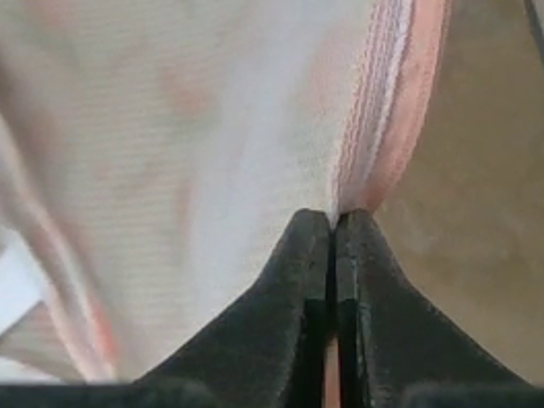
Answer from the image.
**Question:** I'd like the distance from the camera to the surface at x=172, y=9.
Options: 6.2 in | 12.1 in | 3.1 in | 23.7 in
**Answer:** 12.1 in

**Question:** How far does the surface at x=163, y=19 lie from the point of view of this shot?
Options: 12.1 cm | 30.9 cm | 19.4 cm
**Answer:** 30.9 cm

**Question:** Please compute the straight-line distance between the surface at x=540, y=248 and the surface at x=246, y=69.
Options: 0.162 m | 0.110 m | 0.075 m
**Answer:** 0.110 m

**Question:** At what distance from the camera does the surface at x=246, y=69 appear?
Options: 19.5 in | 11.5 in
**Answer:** 11.5 in

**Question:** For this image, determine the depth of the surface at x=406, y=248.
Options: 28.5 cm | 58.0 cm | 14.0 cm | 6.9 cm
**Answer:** 28.5 cm

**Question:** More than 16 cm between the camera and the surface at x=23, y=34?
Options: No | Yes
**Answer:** Yes

